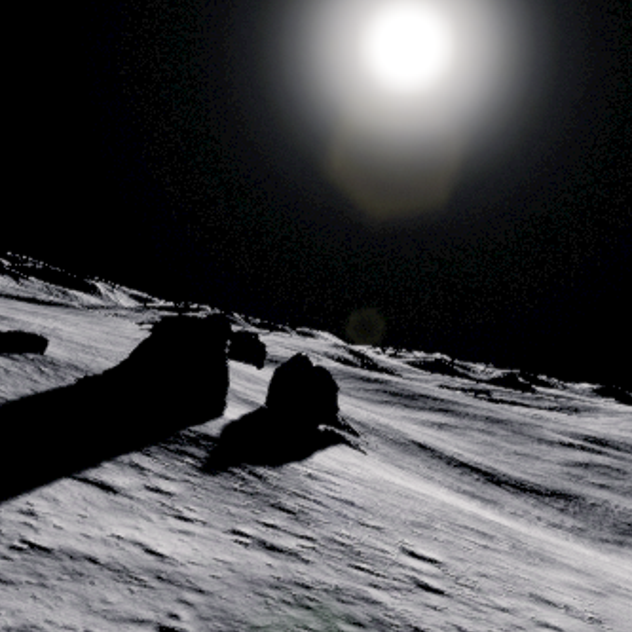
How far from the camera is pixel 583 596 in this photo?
69.8 ft

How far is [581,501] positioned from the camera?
238ft

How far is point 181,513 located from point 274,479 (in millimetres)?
7838

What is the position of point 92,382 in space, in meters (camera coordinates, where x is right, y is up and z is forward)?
(-13.19, -4.39, 36.69)

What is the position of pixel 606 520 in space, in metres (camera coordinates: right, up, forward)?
(33.78, -24.27, 65.78)

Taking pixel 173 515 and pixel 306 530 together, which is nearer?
pixel 173 515

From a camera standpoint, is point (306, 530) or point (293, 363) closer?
point (306, 530)

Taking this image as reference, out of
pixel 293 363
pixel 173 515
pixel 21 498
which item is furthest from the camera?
pixel 293 363

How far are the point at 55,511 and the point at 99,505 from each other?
1.48 metres

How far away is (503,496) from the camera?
211 feet

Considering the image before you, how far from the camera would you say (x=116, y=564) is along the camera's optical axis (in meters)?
14.9

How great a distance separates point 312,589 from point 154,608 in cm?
448

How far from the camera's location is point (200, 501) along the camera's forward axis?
2131 cm

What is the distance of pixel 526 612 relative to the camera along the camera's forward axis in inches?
700

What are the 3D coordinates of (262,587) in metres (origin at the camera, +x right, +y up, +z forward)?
(-1.40, -7.30, 15.25)

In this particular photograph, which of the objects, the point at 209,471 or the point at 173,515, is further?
the point at 209,471

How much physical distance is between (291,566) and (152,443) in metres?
12.9

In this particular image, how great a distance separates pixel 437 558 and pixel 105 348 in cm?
4117

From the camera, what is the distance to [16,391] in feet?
97.9

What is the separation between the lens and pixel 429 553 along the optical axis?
70.8 ft

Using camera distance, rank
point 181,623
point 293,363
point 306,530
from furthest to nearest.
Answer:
point 293,363
point 306,530
point 181,623

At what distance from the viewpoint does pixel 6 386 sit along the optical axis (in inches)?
1195

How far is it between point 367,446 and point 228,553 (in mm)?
40403
